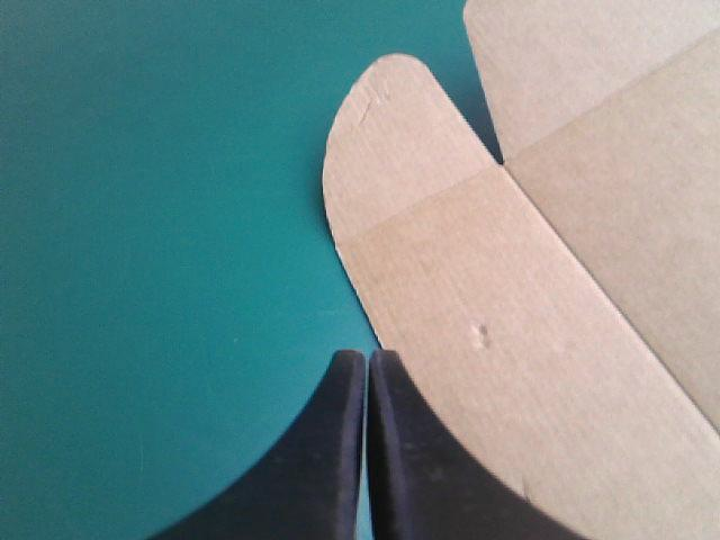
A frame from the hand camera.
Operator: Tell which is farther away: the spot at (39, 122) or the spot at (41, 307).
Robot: The spot at (39, 122)
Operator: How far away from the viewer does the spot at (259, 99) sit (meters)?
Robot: 0.36 metres
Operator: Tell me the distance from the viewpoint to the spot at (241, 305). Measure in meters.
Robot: 0.28 metres
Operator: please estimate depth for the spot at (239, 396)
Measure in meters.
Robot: 0.25 metres
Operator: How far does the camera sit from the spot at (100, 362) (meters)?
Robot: 0.26 metres
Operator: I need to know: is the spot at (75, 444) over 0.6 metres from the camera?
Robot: No
